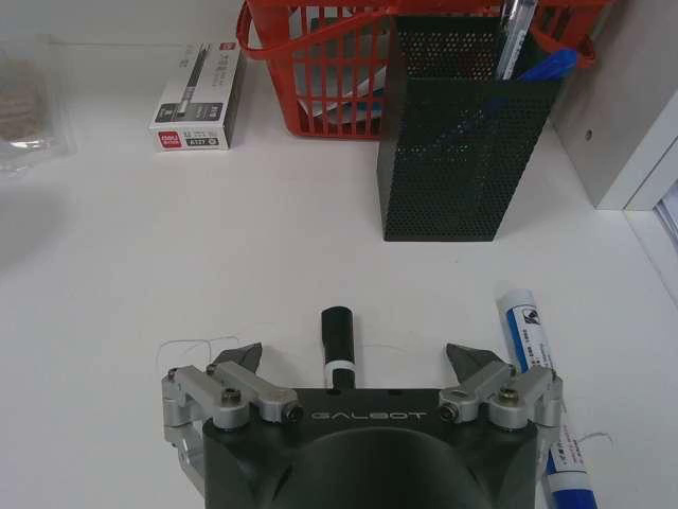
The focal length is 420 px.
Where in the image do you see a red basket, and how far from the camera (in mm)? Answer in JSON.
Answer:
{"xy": [339, 64], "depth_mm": 276}

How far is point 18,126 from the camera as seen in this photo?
0.33 m

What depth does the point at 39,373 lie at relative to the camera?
215mm

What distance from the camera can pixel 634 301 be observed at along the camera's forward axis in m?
0.24

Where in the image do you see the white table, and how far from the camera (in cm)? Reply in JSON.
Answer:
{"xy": [160, 266], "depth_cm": 25.9}

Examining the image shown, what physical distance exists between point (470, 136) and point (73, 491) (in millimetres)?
248

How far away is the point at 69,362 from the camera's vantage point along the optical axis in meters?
0.22

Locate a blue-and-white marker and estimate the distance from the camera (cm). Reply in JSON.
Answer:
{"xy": [528, 331], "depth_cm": 21.2}

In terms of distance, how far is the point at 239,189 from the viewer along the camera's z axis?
303 mm

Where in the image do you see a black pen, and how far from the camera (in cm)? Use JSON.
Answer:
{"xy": [337, 332], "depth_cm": 21.1}

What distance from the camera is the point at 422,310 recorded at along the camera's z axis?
23.9 centimetres

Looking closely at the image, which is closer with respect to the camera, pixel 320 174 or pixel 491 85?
pixel 491 85

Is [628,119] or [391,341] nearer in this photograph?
[391,341]

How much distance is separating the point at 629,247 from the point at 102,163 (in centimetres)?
38.3

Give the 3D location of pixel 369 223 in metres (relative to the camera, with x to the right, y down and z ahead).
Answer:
(0.023, -0.023, 0.282)

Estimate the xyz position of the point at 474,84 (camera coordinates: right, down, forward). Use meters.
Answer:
(0.062, -0.077, 0.185)

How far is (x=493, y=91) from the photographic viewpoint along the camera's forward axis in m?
0.19

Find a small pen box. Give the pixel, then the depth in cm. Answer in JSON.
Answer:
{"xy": [196, 95], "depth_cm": 33.9}

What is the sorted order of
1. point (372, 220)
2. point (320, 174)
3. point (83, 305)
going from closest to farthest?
point (83, 305)
point (372, 220)
point (320, 174)

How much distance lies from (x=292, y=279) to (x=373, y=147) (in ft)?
0.46

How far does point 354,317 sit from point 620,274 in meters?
0.17

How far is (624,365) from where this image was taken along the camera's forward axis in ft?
0.71

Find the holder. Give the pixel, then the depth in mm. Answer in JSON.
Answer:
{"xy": [466, 159], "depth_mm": 220}
